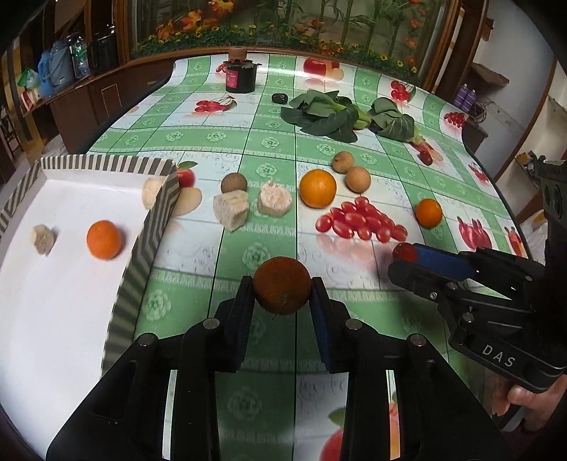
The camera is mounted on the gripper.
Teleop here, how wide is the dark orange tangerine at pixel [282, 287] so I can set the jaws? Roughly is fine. 29 millimetres.
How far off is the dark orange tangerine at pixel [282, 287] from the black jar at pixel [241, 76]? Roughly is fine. 373 millimetres.
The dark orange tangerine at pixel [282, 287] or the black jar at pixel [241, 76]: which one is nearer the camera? The dark orange tangerine.
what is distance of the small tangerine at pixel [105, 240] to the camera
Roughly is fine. 121 millimetres.
